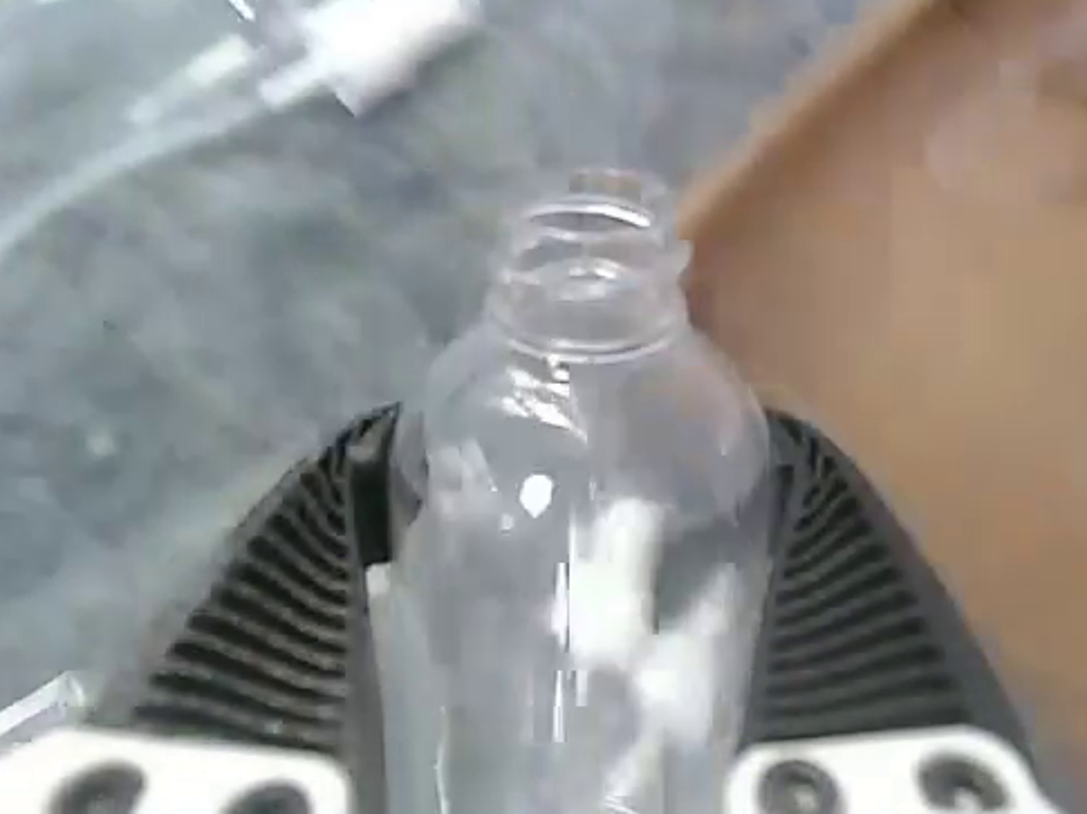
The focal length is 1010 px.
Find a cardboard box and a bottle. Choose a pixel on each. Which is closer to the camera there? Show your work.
Cardboard box: pixel (1056, 337), depth ≈ 29.1 cm
Bottle: pixel (568, 655), depth ≈ 11.3 cm
Comparison: 11.3 < 29.1
Closer to the camera: bottle
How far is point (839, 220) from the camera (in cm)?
29.1
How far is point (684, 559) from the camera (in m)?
0.12
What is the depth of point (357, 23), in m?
0.27
